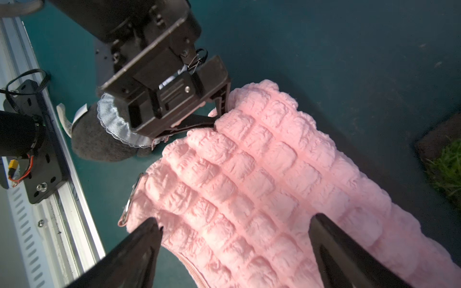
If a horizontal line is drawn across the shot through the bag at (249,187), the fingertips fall below it.
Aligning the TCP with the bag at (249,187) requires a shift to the right.
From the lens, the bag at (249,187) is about 13.7 centimeters away.
